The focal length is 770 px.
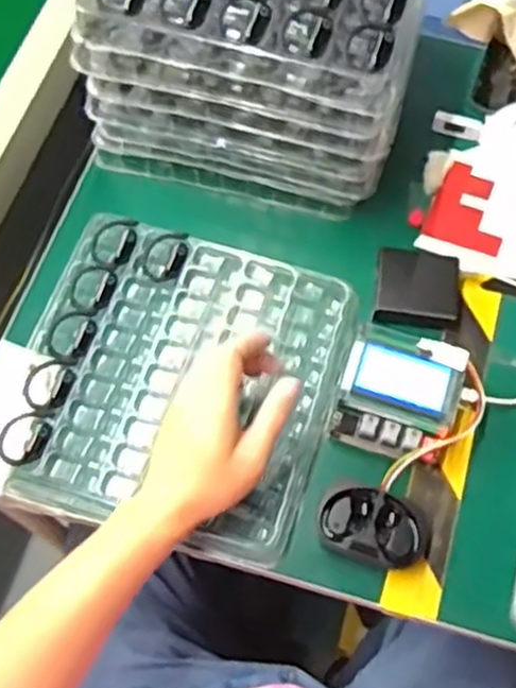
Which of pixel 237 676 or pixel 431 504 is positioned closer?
pixel 431 504

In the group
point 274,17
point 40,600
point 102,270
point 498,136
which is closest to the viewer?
point 40,600

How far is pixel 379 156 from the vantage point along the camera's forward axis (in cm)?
65.2

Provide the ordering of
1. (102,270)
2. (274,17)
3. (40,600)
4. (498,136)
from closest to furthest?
1. (40,600)
2. (274,17)
3. (102,270)
4. (498,136)

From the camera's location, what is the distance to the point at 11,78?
808 millimetres

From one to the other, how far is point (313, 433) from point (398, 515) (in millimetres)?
98

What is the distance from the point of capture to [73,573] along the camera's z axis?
0.530 meters

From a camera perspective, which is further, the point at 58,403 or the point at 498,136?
the point at 498,136

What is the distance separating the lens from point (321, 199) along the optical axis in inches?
27.94

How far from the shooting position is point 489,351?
0.683 metres

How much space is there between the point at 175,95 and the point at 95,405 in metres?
0.268

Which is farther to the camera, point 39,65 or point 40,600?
point 39,65

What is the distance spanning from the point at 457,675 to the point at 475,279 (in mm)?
395

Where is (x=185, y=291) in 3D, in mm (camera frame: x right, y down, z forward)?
(-65, -47, 689)

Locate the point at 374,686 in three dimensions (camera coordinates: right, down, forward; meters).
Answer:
(0.122, 0.359, 0.793)

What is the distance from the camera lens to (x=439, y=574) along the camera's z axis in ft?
1.965

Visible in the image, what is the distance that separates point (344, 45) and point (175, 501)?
0.363 m

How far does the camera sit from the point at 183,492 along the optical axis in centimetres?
54.5

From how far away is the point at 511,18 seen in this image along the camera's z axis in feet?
2.202

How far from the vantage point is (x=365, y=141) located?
0.642 metres

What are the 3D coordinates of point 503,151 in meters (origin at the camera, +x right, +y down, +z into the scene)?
(0.247, -0.194, 0.762)

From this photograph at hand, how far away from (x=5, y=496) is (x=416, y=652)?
464 mm

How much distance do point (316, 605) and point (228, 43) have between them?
86.5 cm
